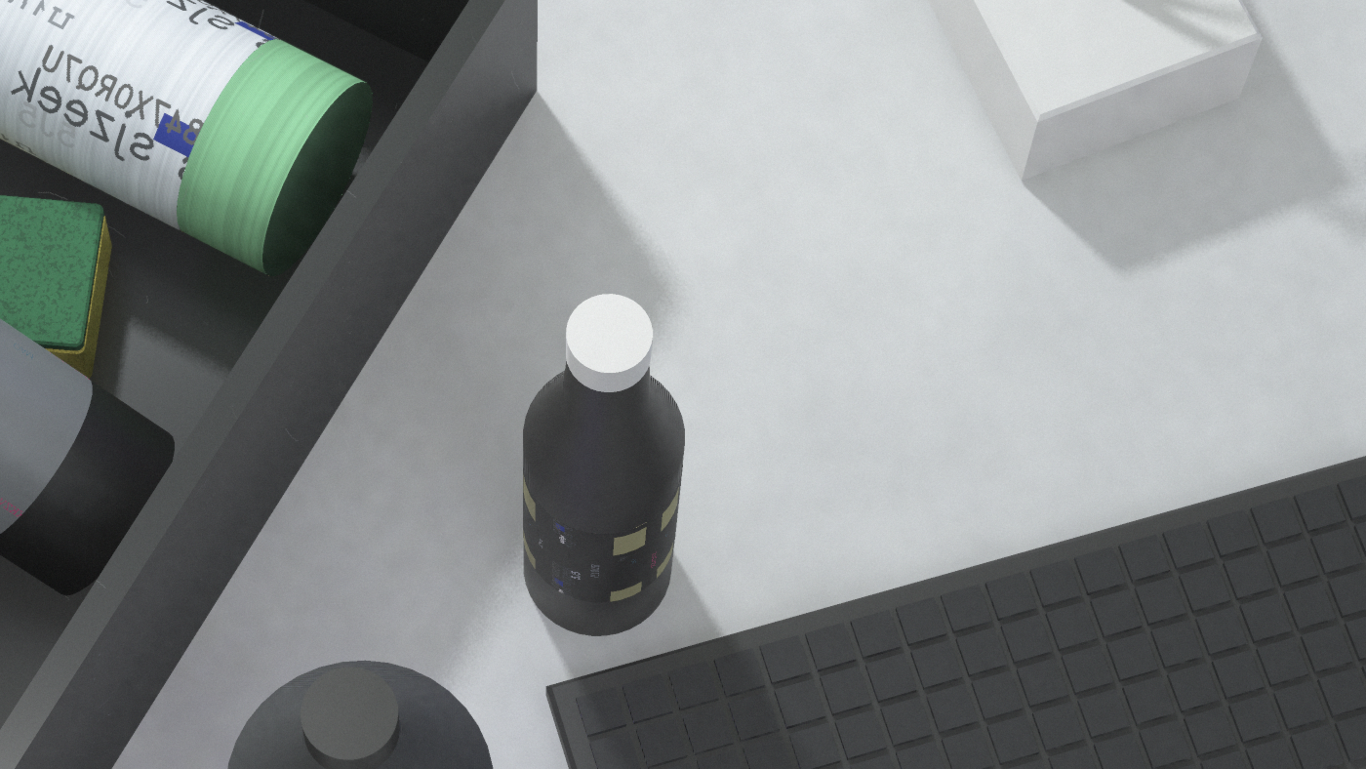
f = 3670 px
depth at the bottle at column 602, row 476: 1.33 m.
the spot at column 637, row 725 depth estimate: 1.44 m.
Distance (the bottle at column 602, row 476, the spot at column 1145, row 512): 0.28 m.
the spot at column 1236, row 413 distance from lens: 1.52 m.
the spot at column 524, row 246 depth value: 1.54 m.
the spot at column 40, row 579 depth estimate: 1.43 m.
